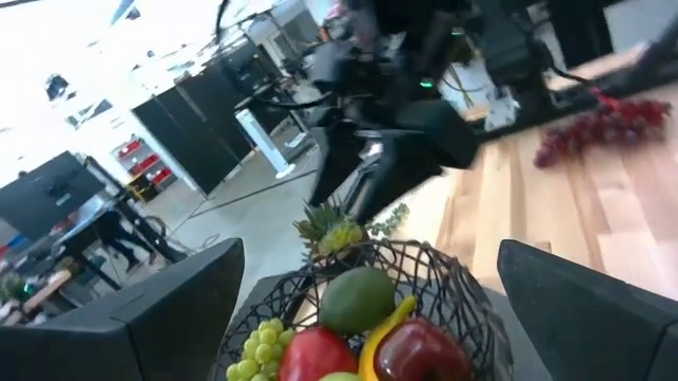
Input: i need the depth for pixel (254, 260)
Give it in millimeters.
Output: Estimated at 2835 millimeters.
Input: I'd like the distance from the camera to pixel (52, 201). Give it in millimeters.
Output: Pixel (52, 201) sits about 2645 millimeters away.
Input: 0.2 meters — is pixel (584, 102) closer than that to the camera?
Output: No
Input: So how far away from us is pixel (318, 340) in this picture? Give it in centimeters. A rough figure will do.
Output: It's about 33 centimeters away.
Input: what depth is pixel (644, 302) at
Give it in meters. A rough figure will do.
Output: About 0.07 meters.
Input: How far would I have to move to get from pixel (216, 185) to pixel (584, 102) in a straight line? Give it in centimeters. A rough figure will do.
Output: Looks like 533 centimeters.
